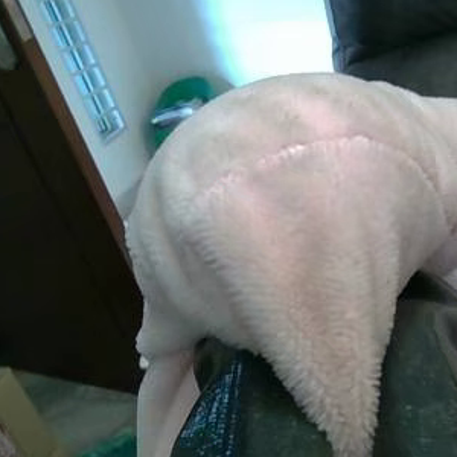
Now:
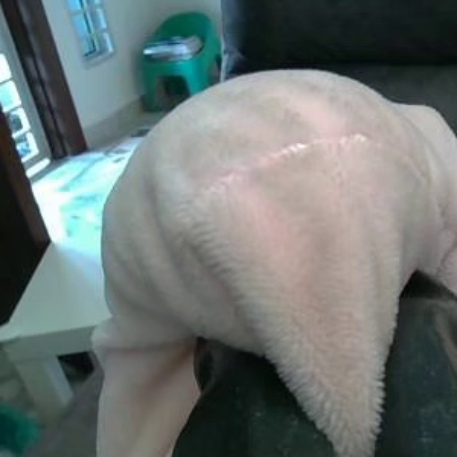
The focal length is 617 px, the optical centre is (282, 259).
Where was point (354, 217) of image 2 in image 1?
moved
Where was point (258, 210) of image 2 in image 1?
moved
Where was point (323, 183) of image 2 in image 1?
moved
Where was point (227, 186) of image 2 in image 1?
moved
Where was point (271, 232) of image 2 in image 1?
moved
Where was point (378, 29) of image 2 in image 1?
out of view
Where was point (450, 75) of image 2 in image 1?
out of view
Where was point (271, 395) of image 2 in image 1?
on the gripper
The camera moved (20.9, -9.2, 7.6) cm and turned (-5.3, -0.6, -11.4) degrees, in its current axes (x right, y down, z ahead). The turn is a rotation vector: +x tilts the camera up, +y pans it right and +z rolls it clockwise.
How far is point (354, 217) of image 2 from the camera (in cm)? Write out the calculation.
In image 1: it moved, so can't triangulate
Depth ≈ 6.5 cm
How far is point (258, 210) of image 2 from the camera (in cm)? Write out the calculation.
In image 1: it moved, so can't triangulate
Depth ≈ 6.3 cm
